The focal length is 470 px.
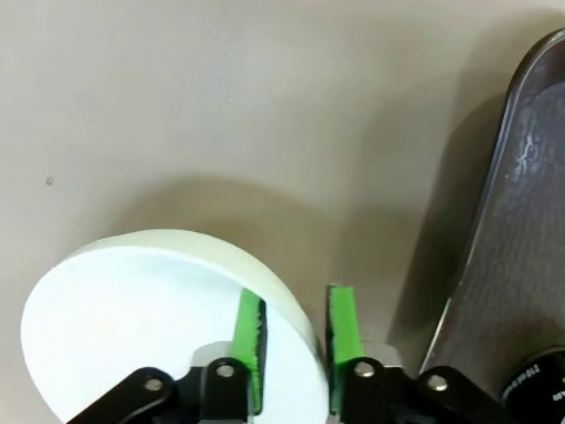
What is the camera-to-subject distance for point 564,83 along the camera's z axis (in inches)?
5.60

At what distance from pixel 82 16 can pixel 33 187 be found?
0.247 feet

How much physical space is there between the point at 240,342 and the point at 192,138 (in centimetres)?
8.2

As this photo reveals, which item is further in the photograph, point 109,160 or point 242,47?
point 109,160

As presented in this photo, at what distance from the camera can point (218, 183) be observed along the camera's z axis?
0.17m

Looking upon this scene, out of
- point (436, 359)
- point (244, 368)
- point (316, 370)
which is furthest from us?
point (436, 359)

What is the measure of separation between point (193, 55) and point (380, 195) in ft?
0.27

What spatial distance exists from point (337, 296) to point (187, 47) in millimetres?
97

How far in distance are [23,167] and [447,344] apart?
0.637ft

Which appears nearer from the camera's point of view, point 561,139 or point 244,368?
point 244,368

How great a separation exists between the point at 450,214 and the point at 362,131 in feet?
0.15

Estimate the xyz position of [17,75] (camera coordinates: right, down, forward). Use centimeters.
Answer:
(-10.7, -5.3, 16.3)

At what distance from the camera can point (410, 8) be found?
0.14 m

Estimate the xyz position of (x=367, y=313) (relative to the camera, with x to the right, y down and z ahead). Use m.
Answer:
(0.035, 0.041, 0.187)

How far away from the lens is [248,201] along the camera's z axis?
17.4 centimetres

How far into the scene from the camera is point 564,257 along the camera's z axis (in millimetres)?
167

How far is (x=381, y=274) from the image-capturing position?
0.592 feet

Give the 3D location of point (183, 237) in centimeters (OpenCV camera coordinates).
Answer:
(-2.9, 0.8, 13.6)

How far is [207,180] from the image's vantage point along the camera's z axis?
172 mm

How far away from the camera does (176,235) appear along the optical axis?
13.6 centimetres

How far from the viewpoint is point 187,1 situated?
148 millimetres

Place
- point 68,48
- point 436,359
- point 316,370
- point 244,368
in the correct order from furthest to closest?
point 436,359, point 68,48, point 316,370, point 244,368

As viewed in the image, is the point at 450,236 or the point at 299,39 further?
the point at 450,236
